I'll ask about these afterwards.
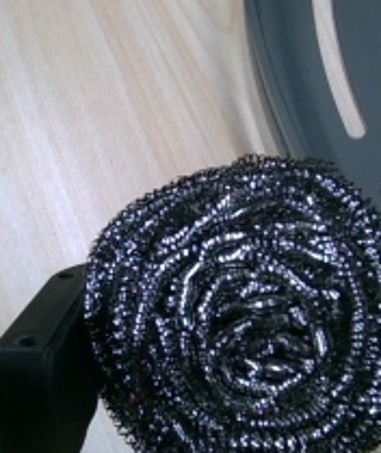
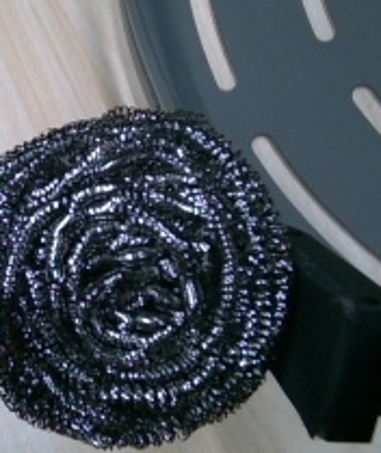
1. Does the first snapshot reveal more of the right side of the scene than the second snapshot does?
No
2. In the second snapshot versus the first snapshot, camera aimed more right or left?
Right
